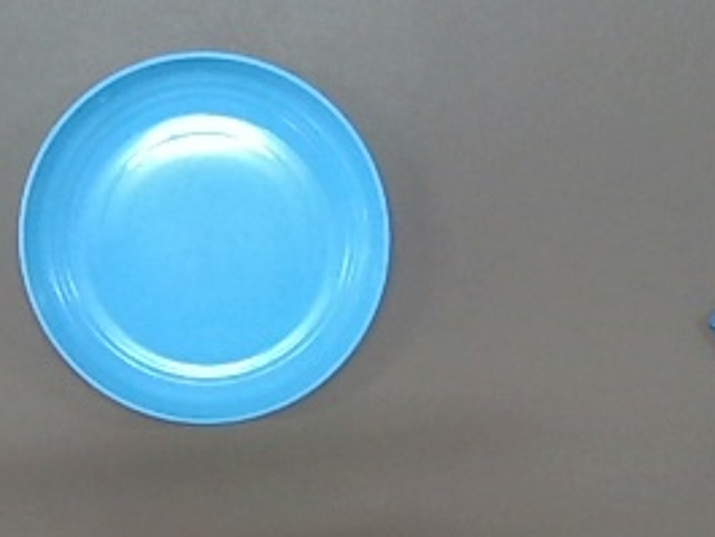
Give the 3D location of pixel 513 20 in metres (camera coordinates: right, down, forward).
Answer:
(0.084, -0.134, 0.596)

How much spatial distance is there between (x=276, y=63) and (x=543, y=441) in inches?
10.39

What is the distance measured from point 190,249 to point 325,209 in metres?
0.08

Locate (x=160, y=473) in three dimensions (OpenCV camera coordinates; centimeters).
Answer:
(-11.4, 11.8, 58.7)

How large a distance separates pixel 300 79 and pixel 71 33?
0.12 metres

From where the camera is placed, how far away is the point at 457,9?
1.938 ft

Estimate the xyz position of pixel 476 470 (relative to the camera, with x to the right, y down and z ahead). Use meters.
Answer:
(0.069, 0.119, 0.612)

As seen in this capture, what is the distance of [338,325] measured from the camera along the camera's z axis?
0.58 m

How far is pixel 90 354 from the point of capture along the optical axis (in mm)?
561

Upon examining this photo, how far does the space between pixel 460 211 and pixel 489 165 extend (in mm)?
30

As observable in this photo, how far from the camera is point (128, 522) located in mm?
587

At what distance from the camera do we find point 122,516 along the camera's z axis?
23.06 inches

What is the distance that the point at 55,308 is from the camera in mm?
556

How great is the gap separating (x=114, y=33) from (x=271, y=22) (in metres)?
0.08

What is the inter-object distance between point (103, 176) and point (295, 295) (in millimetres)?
123

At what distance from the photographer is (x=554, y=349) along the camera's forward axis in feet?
2.01

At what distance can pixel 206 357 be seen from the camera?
57.8 centimetres

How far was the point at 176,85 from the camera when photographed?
1.841 ft
